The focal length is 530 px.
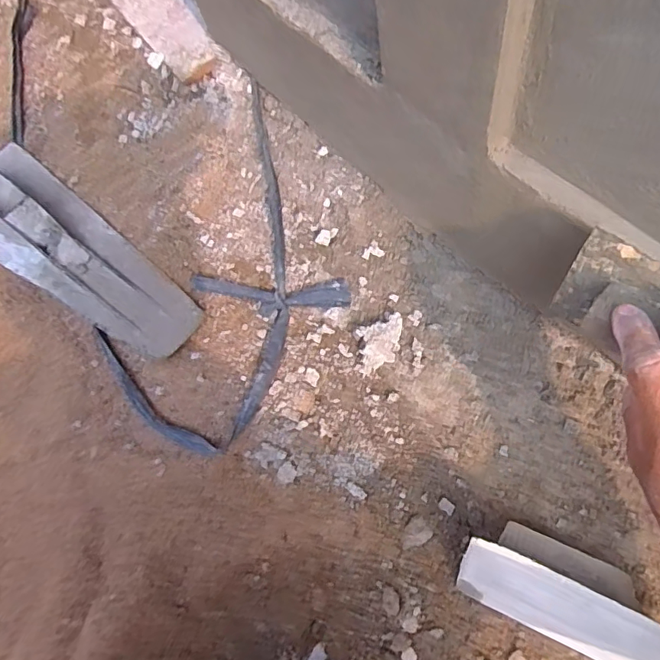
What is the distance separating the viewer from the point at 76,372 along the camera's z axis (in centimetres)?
49.2

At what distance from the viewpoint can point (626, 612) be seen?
32.1 centimetres

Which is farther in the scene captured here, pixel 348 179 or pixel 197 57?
pixel 197 57

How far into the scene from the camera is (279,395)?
47.7cm

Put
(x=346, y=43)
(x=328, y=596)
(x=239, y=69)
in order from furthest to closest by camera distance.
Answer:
1. (x=239, y=69)
2. (x=328, y=596)
3. (x=346, y=43)

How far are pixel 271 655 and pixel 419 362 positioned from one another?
10.64 inches

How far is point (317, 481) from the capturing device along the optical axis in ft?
1.477

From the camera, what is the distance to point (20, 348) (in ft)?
1.669

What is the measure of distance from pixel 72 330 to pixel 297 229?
219 mm

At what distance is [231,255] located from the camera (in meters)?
0.521

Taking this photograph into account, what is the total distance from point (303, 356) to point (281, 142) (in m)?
0.215

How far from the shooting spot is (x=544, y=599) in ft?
1.152

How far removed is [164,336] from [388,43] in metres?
0.300

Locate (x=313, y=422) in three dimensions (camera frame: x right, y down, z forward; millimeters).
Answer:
(-12, 81, 466)

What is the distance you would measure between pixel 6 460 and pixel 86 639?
0.553 ft

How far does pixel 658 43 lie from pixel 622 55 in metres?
0.018

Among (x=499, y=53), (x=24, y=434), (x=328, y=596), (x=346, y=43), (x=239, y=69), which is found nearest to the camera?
(x=499, y=53)

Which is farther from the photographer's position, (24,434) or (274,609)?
(24,434)

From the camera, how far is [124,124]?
57.5cm

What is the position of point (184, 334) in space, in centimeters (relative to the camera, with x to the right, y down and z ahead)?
(-12.5, 0.4, 48.2)

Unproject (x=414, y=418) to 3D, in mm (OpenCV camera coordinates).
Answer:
(76, 78, 457)

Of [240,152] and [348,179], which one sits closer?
[348,179]

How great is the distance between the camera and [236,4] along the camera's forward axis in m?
0.464
